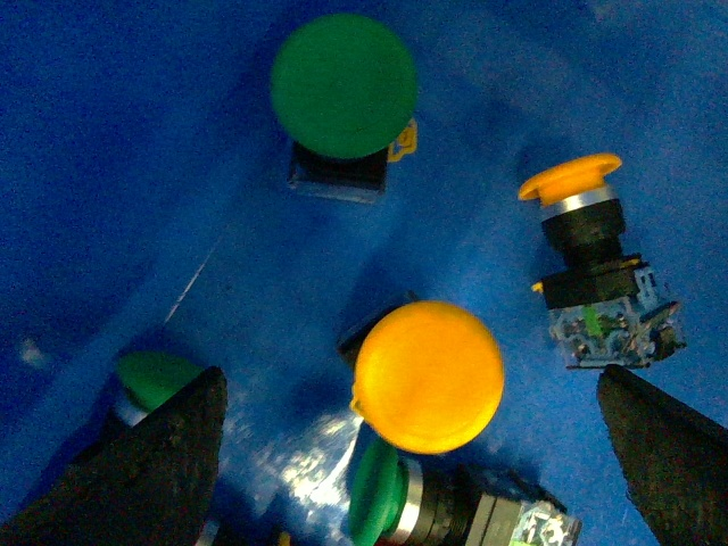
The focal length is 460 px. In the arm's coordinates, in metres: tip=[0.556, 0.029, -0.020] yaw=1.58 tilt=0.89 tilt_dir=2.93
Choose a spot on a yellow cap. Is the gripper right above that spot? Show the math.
Yellow cap: pixel (428, 372)
Spot straight below the gripper: (388, 380)
Error right in the image ≈ 0.009 m
Error up in the image ≈ 0.002 m
Image right, in the arm's axes = (cos(yaw), sin(yaw)) = (cos(1.58), sin(1.58)) = (-0.009, 1.000)
Image up, in the arm's axes = (-sin(yaw), cos(yaw)) = (-1.000, -0.009)
Move = error right * image right + error up * image up = 0.009 * (-0.009, 1.000) + 0.002 * (-1.000, -0.009) = (-0.002, 0.009) m
Target = tip + move = (0.556, 0.029) + (-0.002, 0.009) = (0.554, 0.038) m
Distance to move = sqrt((-0.002)^2 + 0.009^2) = 0.009 m
Lined up (within 0.02 m)? 0.009 < 0.02, so yes
